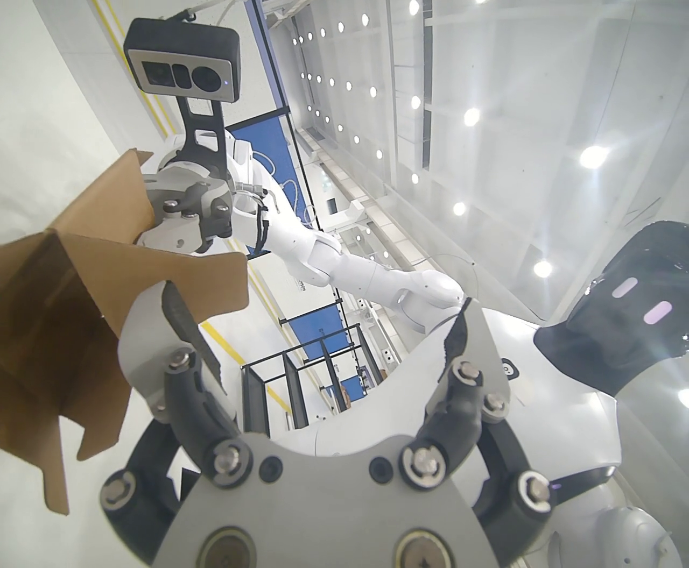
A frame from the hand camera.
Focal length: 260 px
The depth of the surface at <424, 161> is 4.782 m.
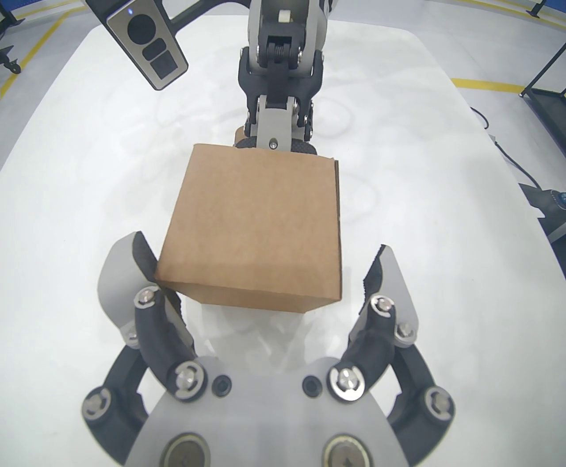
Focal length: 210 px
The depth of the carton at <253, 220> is 0.099 m.
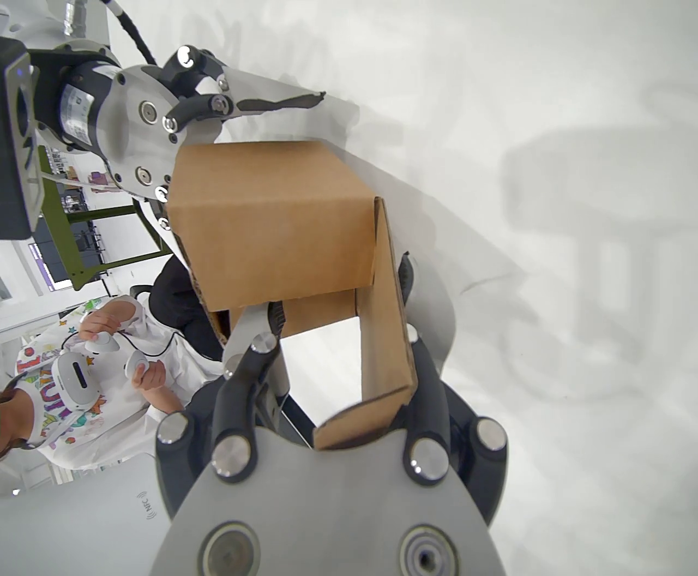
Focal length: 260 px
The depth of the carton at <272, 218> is 0.098 m.
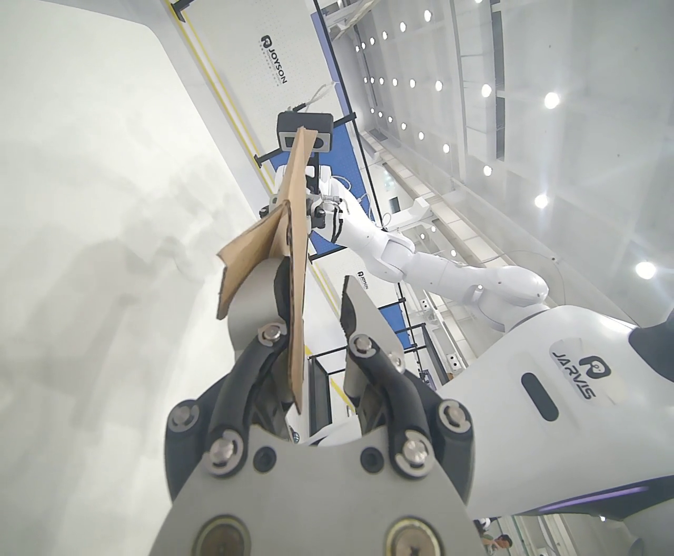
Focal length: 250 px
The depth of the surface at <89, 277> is 0.203 m.
